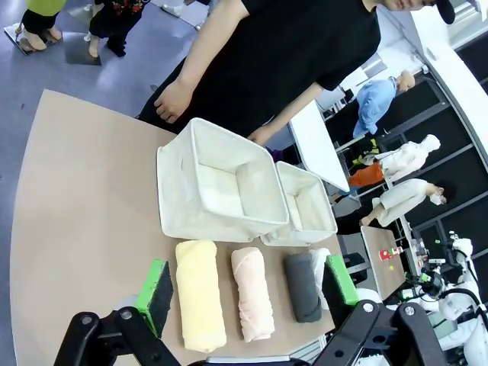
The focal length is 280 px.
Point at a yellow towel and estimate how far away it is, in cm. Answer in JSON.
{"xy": [200, 293], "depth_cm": 47.3}
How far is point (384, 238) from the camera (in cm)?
226.5
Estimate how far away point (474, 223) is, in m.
3.212
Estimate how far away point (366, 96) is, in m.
2.196
